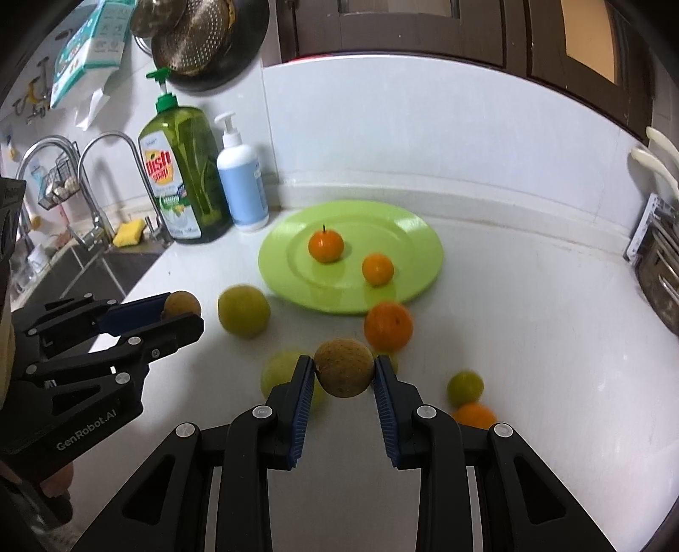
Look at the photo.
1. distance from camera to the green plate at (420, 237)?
Measured from the camera, the green plate at (420, 237) is 315 millimeters away.
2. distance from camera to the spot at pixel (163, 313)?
Measured from the camera, the spot at pixel (163, 313) is 133 millimeters away.
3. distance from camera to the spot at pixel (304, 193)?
Measured from the camera, the spot at pixel (304, 193) is 402 millimeters away.
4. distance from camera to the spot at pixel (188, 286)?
Measured from the camera, the spot at pixel (188, 286) is 303 millimeters away.
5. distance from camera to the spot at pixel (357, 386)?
Measured from the camera, the spot at pixel (357, 386) is 108 millimeters away.
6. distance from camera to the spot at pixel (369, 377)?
Measured from the camera, the spot at pixel (369, 377) is 110 millimeters away.
